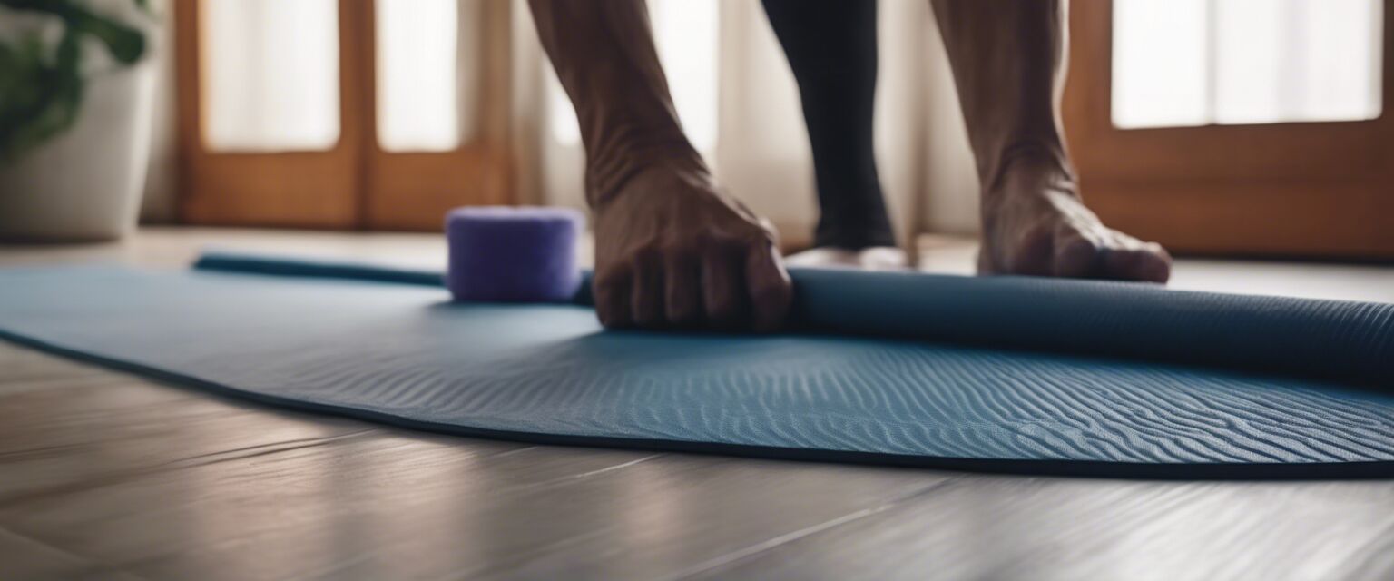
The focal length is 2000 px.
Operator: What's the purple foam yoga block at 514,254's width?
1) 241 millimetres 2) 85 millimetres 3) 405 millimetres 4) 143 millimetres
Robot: 2
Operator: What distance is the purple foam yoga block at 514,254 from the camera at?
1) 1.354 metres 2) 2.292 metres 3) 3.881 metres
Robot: 1
